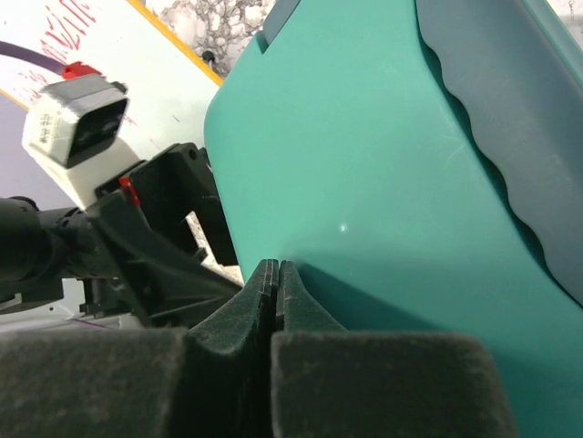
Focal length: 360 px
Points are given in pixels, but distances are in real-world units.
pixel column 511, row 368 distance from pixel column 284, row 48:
5.4 inches.
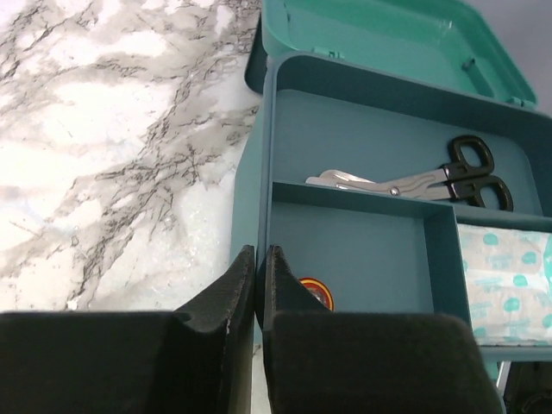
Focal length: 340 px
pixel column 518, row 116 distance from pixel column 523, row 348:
6.2 inches.
